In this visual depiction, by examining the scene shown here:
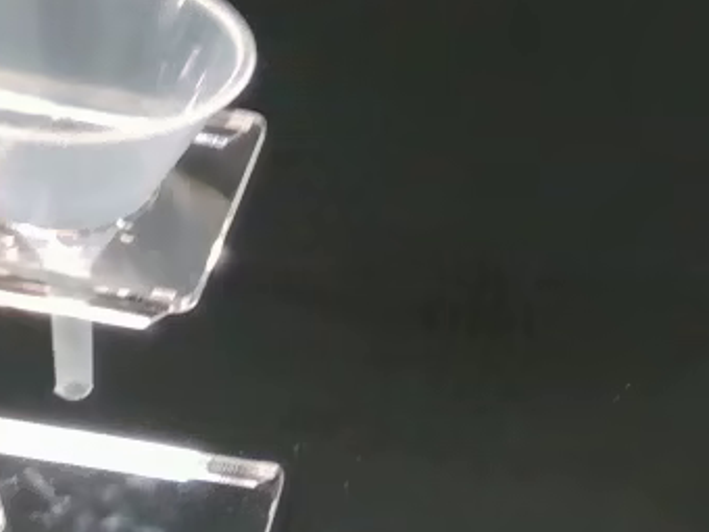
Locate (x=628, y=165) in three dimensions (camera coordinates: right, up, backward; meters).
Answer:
(0.135, 0.049, -0.625)

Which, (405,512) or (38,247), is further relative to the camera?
(405,512)

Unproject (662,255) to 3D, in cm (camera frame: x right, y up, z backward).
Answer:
(14.0, 0.5, -57.7)

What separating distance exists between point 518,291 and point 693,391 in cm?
8.9

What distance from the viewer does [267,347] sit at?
528 millimetres

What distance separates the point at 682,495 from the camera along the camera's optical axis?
0.476 m

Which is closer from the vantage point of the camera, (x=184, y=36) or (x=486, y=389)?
(x=184, y=36)

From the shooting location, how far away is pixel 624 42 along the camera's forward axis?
70.5cm

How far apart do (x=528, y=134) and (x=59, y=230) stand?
37.3cm

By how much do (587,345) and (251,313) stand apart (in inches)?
5.63

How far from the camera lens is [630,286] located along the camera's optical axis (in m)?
0.561

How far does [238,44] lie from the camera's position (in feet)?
0.992

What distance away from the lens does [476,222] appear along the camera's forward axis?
1.939 ft

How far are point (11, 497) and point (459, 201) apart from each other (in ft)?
0.816

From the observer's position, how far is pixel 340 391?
0.510 meters

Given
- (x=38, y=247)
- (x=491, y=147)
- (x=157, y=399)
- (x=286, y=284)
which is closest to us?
(x=38, y=247)

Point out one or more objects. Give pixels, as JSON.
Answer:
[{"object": "see-through stand", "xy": [157, 255]}]

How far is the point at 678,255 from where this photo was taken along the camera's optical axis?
57.7 centimetres
